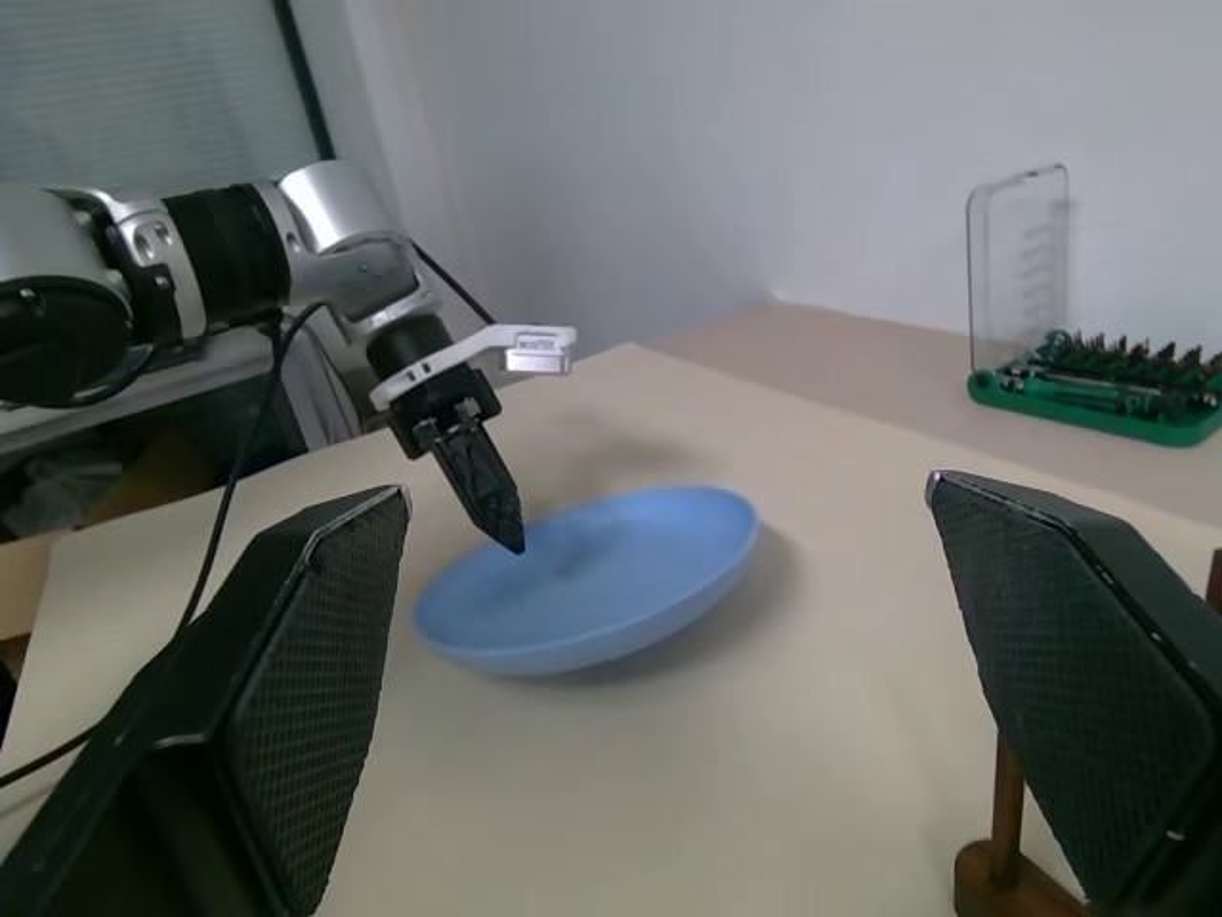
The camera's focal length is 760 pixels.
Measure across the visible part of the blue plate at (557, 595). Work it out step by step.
Actual span ≈ 17.9 cm
Edges: (427, 643), (759, 523)
Span in pixels = √((759 - 427)² + (643 - 523)²) = 353 px
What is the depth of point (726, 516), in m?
0.425
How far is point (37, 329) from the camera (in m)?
0.294
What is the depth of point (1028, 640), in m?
0.078
